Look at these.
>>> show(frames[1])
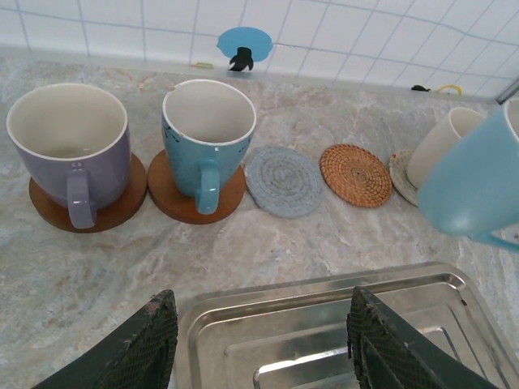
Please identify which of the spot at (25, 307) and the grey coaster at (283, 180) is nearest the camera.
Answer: The spot at (25, 307)
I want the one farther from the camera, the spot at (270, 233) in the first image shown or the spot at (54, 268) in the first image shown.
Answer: The spot at (270, 233) in the first image shown
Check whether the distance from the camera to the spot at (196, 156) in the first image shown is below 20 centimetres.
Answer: No
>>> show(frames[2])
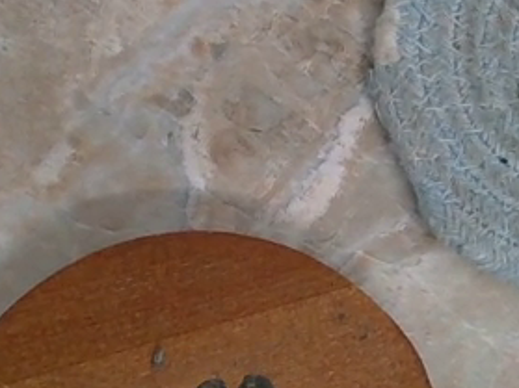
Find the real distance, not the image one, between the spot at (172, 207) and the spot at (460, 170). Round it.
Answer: 7 centimetres
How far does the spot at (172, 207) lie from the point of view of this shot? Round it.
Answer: 16 centimetres
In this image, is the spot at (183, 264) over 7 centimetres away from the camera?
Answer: Yes
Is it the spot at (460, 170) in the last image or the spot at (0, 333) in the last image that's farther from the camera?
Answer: The spot at (460, 170) in the last image
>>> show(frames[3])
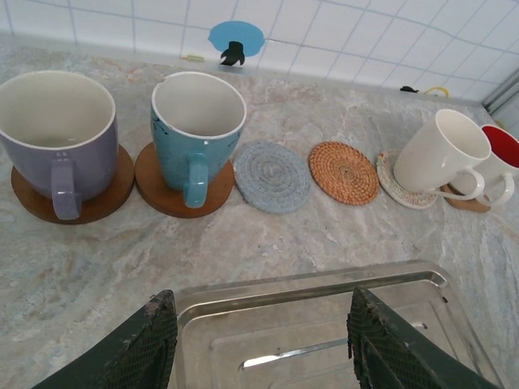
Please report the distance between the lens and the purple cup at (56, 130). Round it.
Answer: 31 centimetres
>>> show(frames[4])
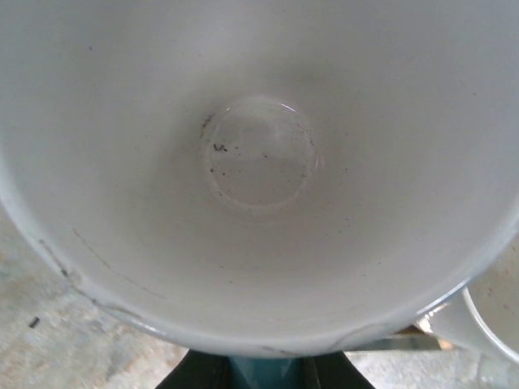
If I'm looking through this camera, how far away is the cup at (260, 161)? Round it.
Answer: 15 centimetres
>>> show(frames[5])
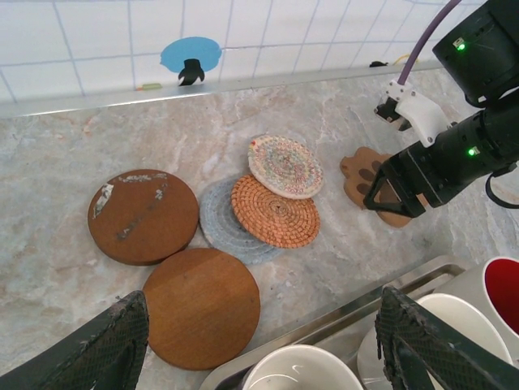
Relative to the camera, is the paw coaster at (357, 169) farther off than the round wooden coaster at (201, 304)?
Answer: Yes
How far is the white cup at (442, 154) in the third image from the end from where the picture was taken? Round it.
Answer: 38 centimetres
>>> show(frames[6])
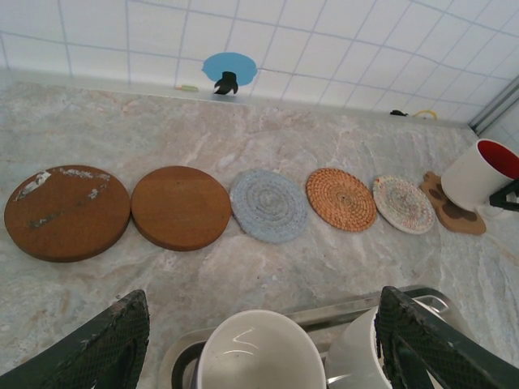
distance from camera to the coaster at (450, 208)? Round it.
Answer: 50 centimetres
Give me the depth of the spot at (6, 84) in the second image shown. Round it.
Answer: 15 centimetres
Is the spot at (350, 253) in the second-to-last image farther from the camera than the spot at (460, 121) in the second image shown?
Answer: Yes
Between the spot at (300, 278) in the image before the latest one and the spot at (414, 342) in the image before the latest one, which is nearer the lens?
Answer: The spot at (414, 342) in the image before the latest one
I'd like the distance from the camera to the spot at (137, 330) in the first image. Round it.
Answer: 7 centimetres
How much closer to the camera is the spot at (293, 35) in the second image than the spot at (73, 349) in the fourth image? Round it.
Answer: 4 centimetres
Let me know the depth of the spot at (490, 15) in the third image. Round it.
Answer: 56 centimetres
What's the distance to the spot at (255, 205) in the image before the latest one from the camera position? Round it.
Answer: 35 centimetres
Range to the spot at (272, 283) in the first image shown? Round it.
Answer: 33 centimetres
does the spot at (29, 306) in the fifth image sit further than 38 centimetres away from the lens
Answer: No
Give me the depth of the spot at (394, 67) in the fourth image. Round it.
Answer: 9 centimetres
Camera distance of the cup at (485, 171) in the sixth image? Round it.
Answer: 43 centimetres
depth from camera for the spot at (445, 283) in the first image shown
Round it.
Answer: 38 centimetres
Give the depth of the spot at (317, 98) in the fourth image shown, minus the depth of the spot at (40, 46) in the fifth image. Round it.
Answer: -24 centimetres
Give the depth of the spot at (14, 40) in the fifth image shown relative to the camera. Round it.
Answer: 35 centimetres
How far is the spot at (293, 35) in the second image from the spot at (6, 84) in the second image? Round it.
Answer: 7 centimetres
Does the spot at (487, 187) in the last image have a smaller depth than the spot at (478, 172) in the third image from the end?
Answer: No
